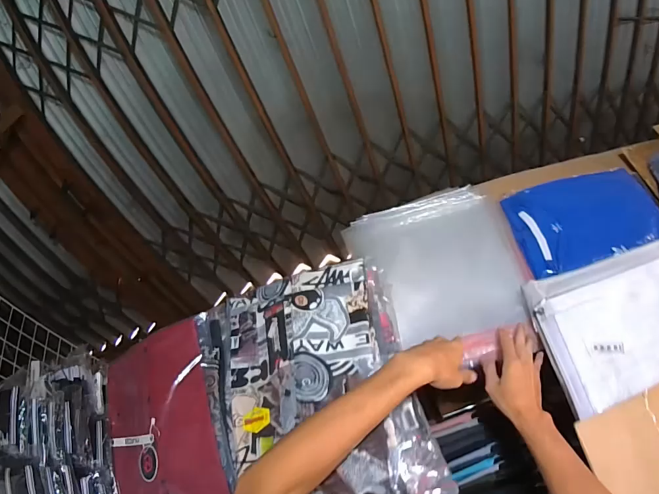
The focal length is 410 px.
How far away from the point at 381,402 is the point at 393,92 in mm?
1179

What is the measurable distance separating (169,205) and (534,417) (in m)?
1.59

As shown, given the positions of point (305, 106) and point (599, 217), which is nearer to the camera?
point (599, 217)

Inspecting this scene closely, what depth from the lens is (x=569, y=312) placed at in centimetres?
57.2

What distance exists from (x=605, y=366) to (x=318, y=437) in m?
0.45

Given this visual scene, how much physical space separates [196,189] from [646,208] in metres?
1.54

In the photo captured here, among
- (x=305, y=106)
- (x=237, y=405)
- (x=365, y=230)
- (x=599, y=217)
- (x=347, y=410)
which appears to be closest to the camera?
(x=347, y=410)

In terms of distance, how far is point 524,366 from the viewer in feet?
1.76

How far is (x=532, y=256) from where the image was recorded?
0.75 m

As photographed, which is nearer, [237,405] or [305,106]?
[237,405]

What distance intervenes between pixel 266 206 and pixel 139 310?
43.27 inches

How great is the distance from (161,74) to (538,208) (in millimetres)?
1260

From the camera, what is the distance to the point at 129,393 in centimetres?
59.6

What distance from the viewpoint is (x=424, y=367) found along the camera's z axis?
0.47 metres

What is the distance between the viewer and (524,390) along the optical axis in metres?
0.52

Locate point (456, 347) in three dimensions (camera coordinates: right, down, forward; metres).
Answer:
(0.181, 0.145, 0.550)

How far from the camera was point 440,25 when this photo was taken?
1.28m

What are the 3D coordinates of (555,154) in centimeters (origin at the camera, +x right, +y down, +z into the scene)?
(99.2, -44.5, 159.1)

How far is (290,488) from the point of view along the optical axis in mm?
356

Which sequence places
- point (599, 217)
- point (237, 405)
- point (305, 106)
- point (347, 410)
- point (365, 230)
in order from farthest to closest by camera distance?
point (305, 106) → point (365, 230) → point (599, 217) → point (237, 405) → point (347, 410)

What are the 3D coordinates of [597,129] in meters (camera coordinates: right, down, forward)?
(1.193, -0.585, 1.510)

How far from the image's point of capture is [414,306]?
0.76 m
